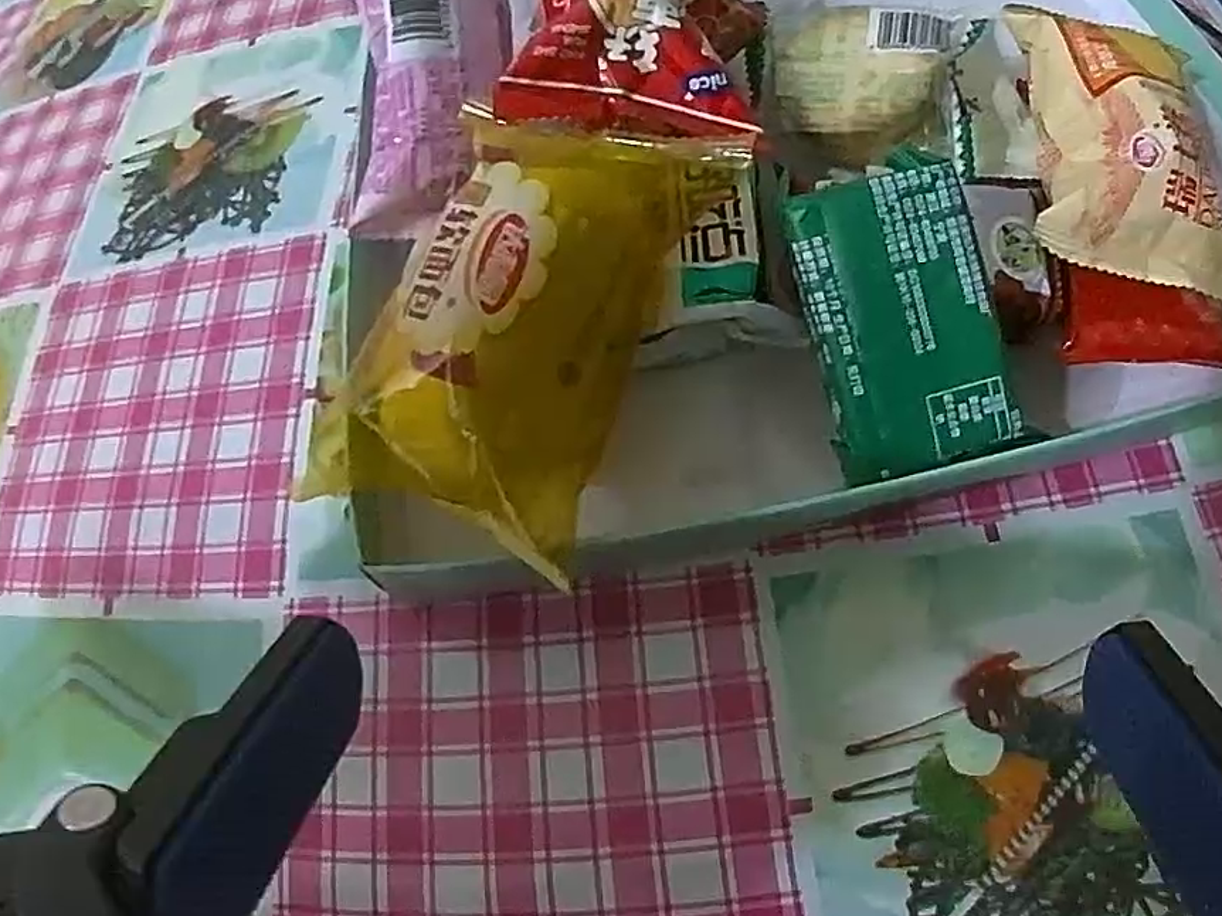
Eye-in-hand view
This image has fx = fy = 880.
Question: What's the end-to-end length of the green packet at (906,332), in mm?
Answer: 70mm.

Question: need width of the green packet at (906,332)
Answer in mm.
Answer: 43mm.

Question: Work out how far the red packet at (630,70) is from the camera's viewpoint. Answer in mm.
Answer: 221mm.

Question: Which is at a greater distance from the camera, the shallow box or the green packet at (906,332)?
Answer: The shallow box.

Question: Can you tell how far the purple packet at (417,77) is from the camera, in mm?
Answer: 222mm.

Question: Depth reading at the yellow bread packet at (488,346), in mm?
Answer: 166mm.

